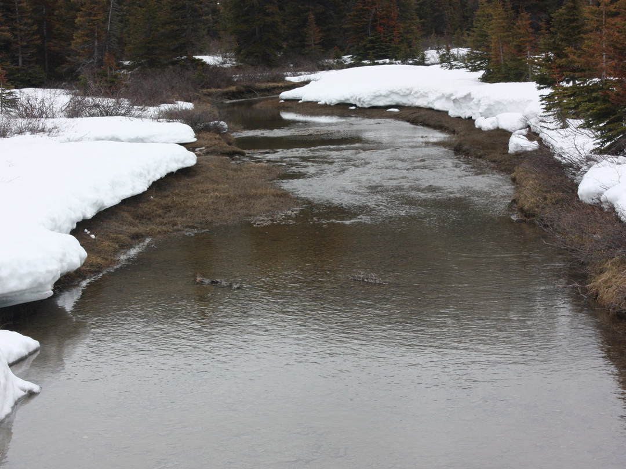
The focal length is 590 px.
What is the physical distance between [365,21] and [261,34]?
927 centimetres

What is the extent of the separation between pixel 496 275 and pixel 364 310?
8.08 ft

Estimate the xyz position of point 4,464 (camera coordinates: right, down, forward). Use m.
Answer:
(-2.64, 1.96, 5.04)

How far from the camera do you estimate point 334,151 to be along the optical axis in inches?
797

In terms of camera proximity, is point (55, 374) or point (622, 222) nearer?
point (55, 374)

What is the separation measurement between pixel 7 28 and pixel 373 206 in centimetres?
2985

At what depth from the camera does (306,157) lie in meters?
19.5

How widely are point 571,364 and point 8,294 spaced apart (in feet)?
22.9

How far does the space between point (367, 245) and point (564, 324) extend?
4097 millimetres

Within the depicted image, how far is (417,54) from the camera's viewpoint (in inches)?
1937

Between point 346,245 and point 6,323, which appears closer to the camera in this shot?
point 6,323

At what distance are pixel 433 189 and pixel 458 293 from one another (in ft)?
21.5

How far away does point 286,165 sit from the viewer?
714 inches

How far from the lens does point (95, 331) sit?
771 centimetres

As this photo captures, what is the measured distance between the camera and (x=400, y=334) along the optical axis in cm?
740

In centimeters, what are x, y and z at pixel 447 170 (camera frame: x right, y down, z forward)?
(380, -180, 1673)

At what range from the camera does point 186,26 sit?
4159cm

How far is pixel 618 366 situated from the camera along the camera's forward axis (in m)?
6.50

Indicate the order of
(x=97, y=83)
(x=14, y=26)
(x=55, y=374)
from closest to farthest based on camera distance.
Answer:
(x=55, y=374) → (x=97, y=83) → (x=14, y=26)

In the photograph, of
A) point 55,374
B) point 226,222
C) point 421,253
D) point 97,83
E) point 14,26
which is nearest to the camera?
point 55,374

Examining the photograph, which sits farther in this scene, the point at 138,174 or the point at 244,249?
the point at 138,174

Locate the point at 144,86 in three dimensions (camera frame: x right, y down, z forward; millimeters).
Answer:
(-7845, -6849, 27406)

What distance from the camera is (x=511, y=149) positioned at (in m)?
17.5
